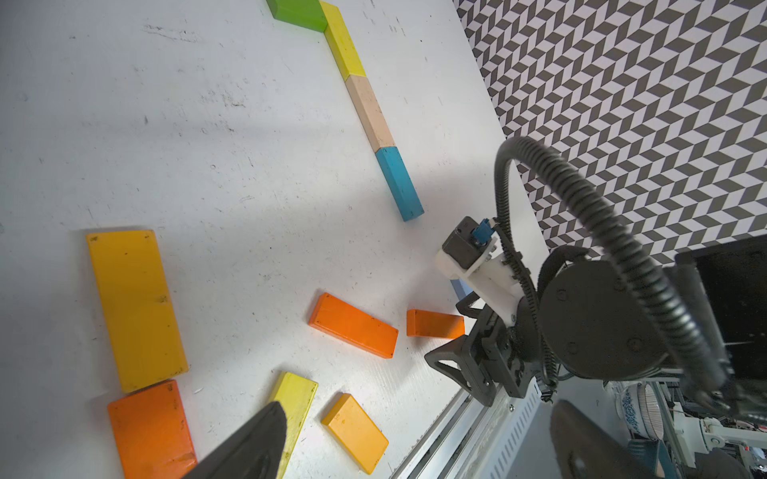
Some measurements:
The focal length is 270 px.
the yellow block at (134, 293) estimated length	9.0 centimeters
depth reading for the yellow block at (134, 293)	16.5 centimeters
